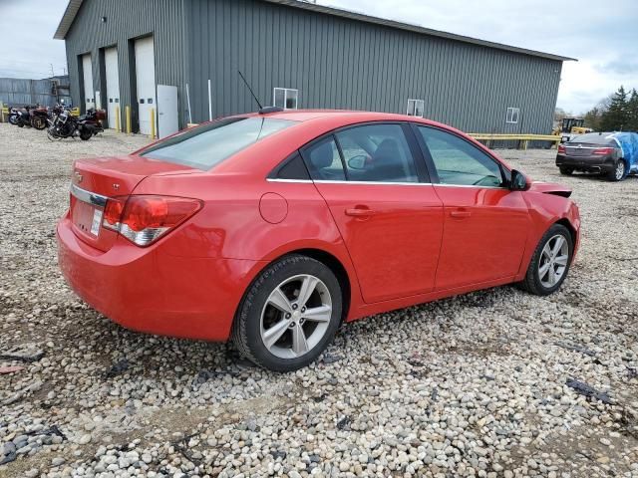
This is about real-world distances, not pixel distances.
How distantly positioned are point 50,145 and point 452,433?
1749 cm

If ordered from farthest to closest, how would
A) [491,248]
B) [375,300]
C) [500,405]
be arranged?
[491,248]
[375,300]
[500,405]

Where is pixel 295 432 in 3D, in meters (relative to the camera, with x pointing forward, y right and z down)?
(2.55, -0.12, 0.96)

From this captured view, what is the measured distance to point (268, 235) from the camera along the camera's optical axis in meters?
2.73

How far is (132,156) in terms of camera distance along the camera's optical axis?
341cm

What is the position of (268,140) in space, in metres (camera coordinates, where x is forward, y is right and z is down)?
(3.01, -0.29, -0.57)

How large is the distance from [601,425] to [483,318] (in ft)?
4.62

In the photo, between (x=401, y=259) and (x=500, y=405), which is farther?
(x=401, y=259)

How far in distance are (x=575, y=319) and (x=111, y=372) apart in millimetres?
3472

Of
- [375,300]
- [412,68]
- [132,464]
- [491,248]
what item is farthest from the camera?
[412,68]

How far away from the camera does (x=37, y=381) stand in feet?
9.36

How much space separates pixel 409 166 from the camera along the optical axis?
3.52 meters

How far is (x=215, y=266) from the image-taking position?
2.62m

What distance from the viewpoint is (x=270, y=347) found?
2.96 metres

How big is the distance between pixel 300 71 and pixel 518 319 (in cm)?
1654

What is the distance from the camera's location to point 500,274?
164 inches

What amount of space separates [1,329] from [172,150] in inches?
65.6

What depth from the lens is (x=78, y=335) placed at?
341 centimetres

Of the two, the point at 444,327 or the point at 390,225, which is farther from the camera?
the point at 444,327

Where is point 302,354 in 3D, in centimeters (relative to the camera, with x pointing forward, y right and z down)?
(309, -10, 69)

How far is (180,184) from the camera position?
2.62 meters

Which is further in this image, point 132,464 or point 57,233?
point 57,233

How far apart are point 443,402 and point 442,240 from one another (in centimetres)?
117
